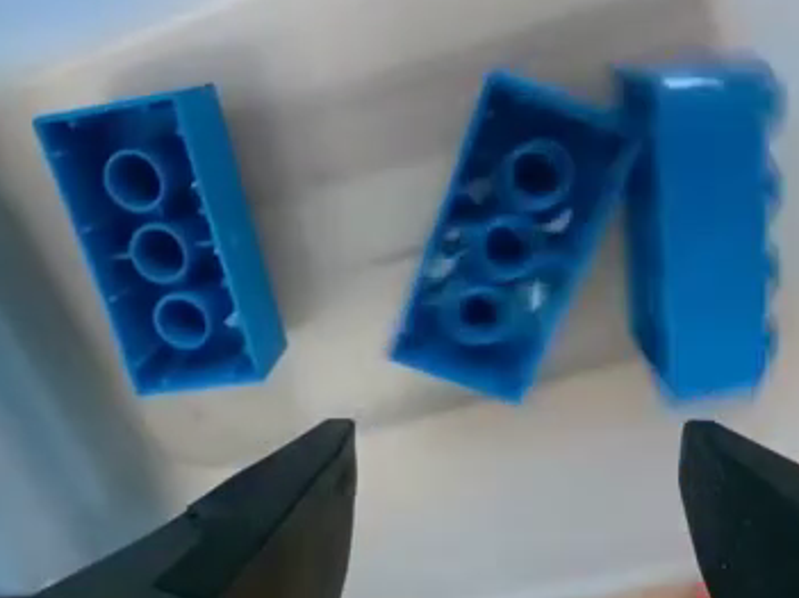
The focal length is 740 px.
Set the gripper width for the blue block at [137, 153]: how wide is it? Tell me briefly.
Maybe 3.5 centimetres.
